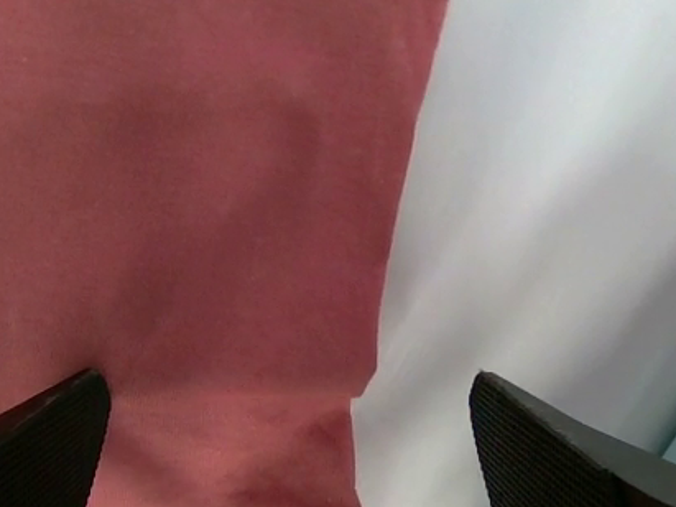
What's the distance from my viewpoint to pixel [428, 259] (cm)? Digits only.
17.3
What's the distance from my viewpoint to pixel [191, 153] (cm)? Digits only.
13.7
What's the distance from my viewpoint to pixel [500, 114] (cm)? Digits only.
16.9
